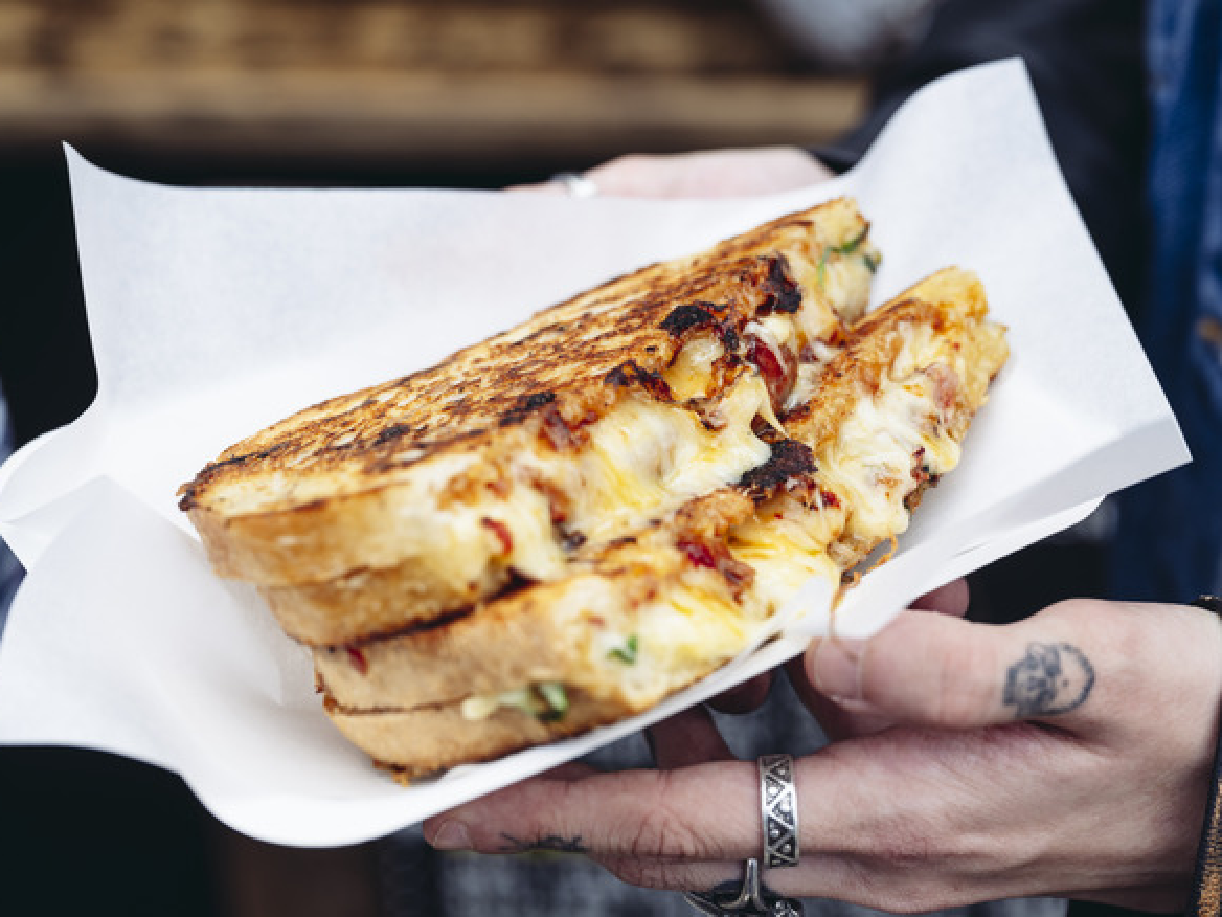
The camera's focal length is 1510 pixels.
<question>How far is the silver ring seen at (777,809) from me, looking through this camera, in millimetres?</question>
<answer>281</answer>
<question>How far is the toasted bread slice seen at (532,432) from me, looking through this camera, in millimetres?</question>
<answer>276</answer>
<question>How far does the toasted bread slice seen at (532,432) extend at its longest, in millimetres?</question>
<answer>138</answer>
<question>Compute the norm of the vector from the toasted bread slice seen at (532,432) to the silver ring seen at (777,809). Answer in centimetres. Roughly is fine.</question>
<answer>8</answer>
